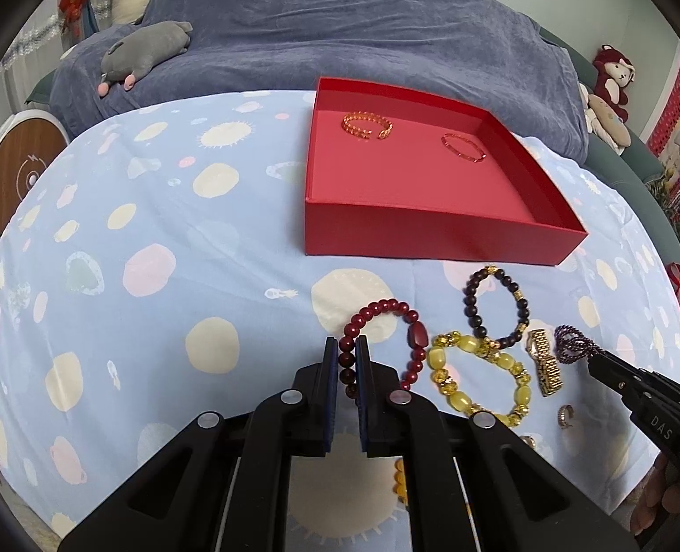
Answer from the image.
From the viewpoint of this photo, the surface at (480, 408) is 0.13 metres away.
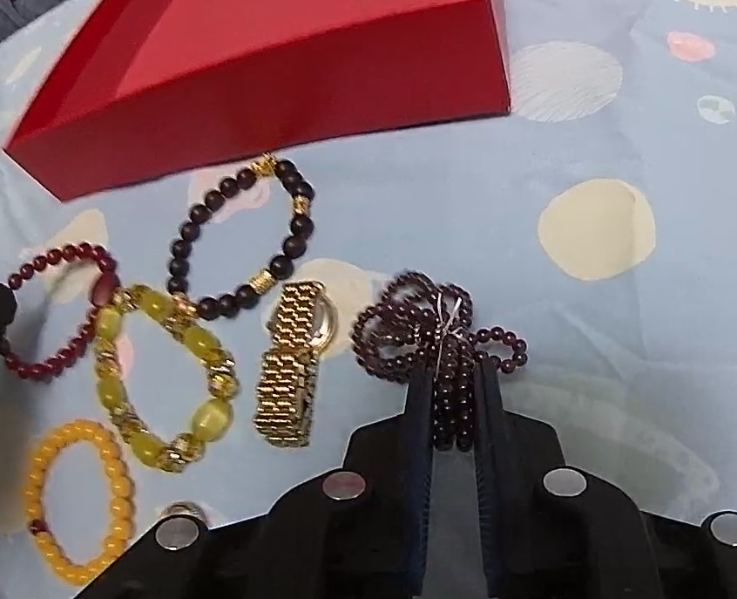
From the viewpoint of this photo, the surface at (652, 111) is 0.16 metres away.
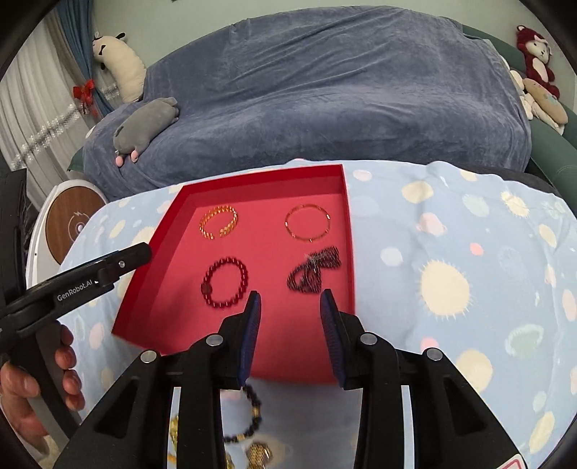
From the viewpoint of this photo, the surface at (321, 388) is 0.16 metres away.
